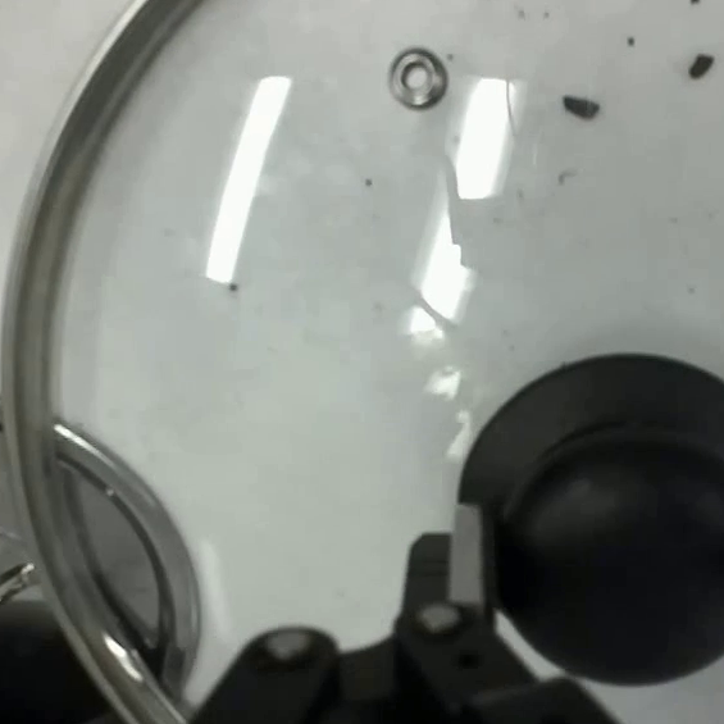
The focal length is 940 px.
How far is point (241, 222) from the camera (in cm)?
19.7
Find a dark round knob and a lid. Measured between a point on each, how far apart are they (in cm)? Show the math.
Dark round knob: pixel (640, 534), depth: about 16.1 cm
Lid: pixel (400, 201), depth: about 19.4 cm
Offset across the image: about 7.9 cm
Depth offset = 19.4 - 16.1 = 3.3 cm
Total distance = sqrt(offset across the image^2 + depth offset^2) = sqrt(7.9^2 + 3.3^2) = 8.6 cm
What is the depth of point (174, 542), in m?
0.223
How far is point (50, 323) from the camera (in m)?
0.205
